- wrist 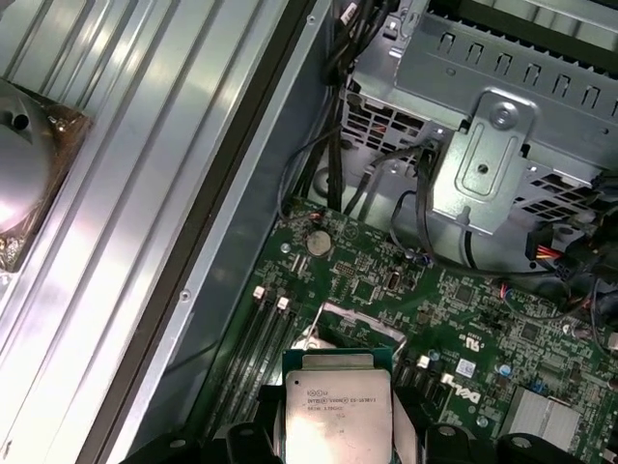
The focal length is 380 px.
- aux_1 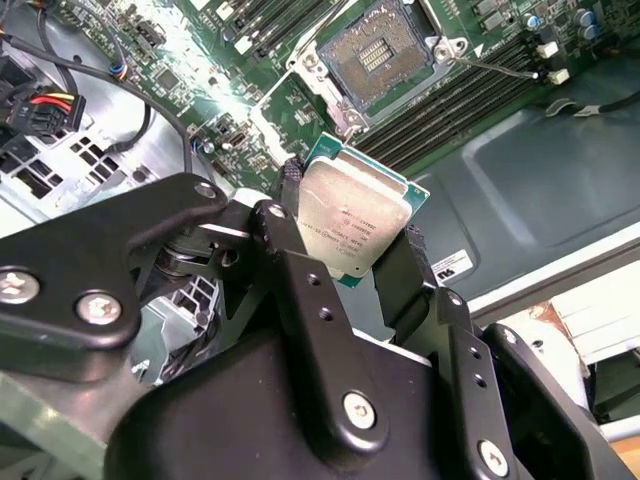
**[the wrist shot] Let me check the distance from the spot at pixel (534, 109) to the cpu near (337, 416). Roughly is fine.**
About 0.22 m.

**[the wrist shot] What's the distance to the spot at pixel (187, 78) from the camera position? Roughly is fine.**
About 0.36 m.

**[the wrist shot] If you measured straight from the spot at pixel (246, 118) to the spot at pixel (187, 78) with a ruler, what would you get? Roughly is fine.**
About 0.23 m.

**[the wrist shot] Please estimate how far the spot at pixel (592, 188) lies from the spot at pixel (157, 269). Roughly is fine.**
About 0.34 m.

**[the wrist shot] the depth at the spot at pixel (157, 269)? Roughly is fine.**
About 0.34 m.

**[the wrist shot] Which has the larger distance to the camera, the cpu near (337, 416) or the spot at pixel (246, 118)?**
The spot at pixel (246, 118).

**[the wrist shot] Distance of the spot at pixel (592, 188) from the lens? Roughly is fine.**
About 0.23 m.

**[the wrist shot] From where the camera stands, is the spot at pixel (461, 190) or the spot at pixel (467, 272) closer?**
The spot at pixel (461, 190).

